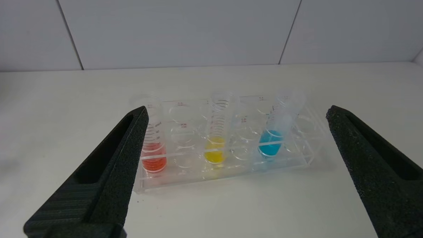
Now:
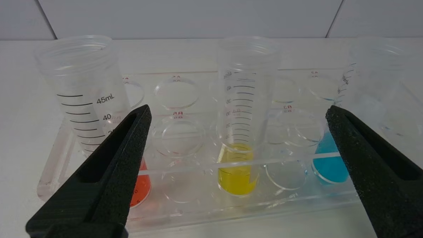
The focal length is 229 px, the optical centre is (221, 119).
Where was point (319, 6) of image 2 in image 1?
[267, 45]
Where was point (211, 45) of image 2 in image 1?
[195, 72]
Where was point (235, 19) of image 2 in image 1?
[211, 54]
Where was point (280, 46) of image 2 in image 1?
[244, 71]
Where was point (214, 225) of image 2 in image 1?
[202, 180]
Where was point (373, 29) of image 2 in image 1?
[307, 58]
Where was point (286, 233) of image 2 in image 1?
[243, 182]
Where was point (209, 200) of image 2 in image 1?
[199, 167]
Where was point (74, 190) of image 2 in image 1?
on the gripper
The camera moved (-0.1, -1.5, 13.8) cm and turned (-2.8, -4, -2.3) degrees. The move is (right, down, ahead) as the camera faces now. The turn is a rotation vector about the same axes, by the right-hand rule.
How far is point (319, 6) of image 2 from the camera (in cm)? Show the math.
Match in image 1: (267, 45)
Lens distortion: small
Corrected for the turn = (267, 45) rotated by (2.8, 4, 2.3) degrees = (288, 33)
Parallax in x = 288 - 319 = -31 px
Pixels from centre = 288 - 221 = 67 px
Depth = (focal length * move right - pixels from centre * move ahead) / parallax = (229 * (-0.1) - 67 * 13.8) / (-31) = (-22.9 - 924.6) / (-31) = -947.5 / (-31) = 30.6 cm
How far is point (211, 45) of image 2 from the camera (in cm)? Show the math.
Match in image 1: (195, 72)
Lens distortion: small
Corrected for the turn = (195, 72) rotated by (2.8, 4, 2.3) degrees = (213, 60)
Parallax in y = 60 - 45 = 15 px
Pixels from centre = 60 - 119 = -59 px
Depth = (focal length * move down - pixels from centre * move ahead) / parallax = (229 * (-1.5) - (-59) * 13.8) / 15 = (-343.5 - (-814.2)) / 15 = 470.7 / 15 = 31.4 cm
